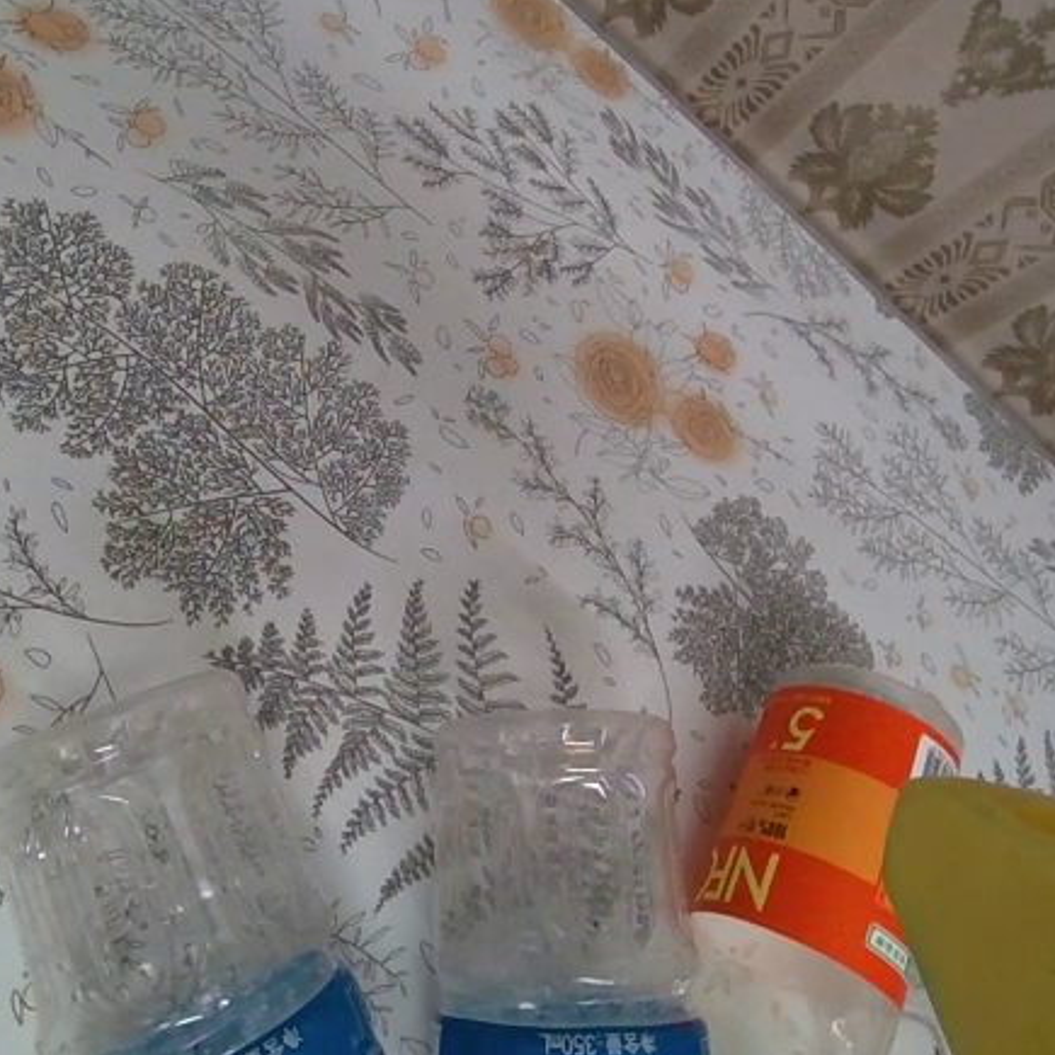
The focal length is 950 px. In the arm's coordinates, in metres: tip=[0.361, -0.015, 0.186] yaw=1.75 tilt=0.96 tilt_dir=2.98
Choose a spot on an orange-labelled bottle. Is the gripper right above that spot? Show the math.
Orange-labelled bottle: pixel (825, 830)
Going straight down, the gripper lands at: (148, 873)
Error right in the picture ~ 0.179 m
Error up in the picture ~ 0.010 m
Picture right, in the arm's axes = (cos(yaw), sin(yaw)) = (cos(1.75), sin(1.75)) = (-0.178, 0.984)
Picture up, in the arm's axes = (-sin(yaw), cos(yaw)) = (-0.984, -0.178)
Move = error right * picture right + error up * picture up = 0.179 * (-0.178, 0.984) + 0.010 * (-0.984, -0.178) = (-0.042, 0.174) m
Goal = tip + move = (0.361, -0.015) + (-0.042, 0.174) = (0.319, 0.159) m
Distance to move = sqrt((-0.042)**2 + 0.174**2) = 0.179 m
Lined up (within 0.02 m)? 0.179 >= 0.02, so no
